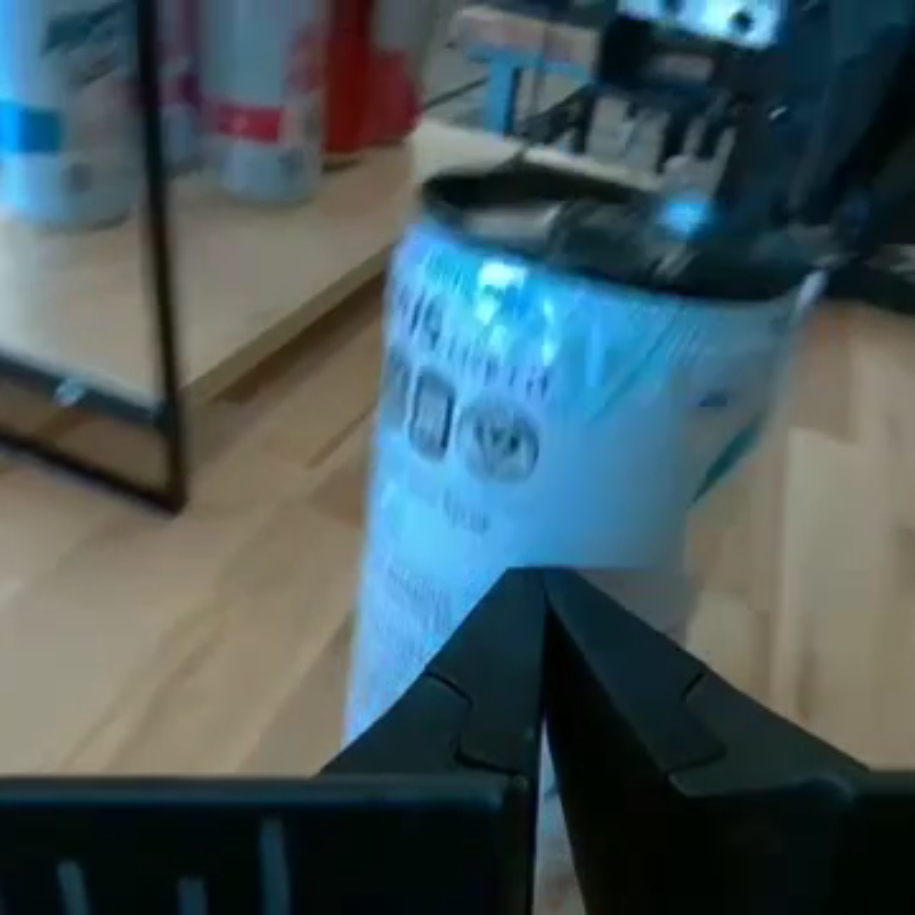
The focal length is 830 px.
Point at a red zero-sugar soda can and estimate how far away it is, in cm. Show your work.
Pixel: (255, 138)
Endpoints: (207, 101), (321, 101)
Size in the image = 321 - 207 = 114 px
Actual size: about 5.4 cm
Distance = focal length * actual size / size in the image = 830 * 5.4 / 114 = 39.3 cm
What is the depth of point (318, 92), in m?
0.405
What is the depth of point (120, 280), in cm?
32.0
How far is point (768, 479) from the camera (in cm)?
36.2
